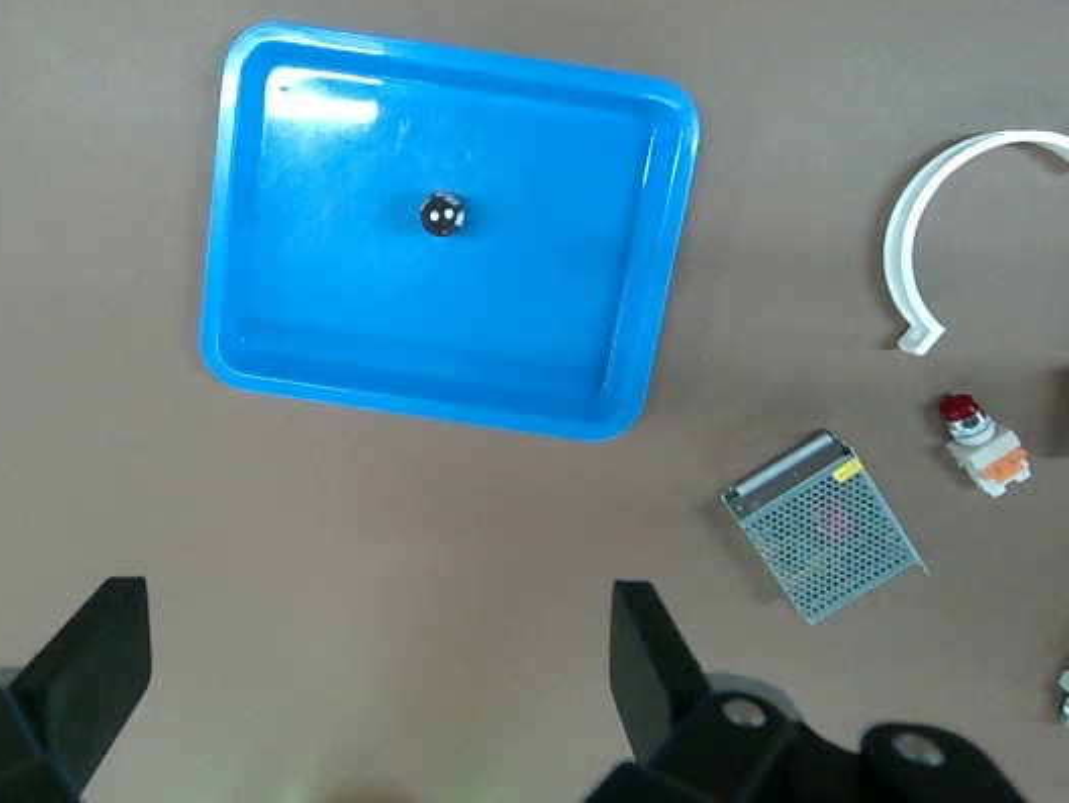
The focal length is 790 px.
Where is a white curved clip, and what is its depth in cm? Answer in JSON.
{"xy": [900, 235], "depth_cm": 56.6}
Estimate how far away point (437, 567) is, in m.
0.650
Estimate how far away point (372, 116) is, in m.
0.571
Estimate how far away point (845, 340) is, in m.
0.603
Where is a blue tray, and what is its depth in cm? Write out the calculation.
Position in the image: (352, 296)
Opposite edges: (213, 199), (671, 266)
Size in the image = sqrt((671 - 213)**2 + (266 - 199)**2) = 463 px
Real size ~ 33.2 cm
Distance = focal length * real size / size in the image = 790 * 33.2 / 463 = 56.6 cm
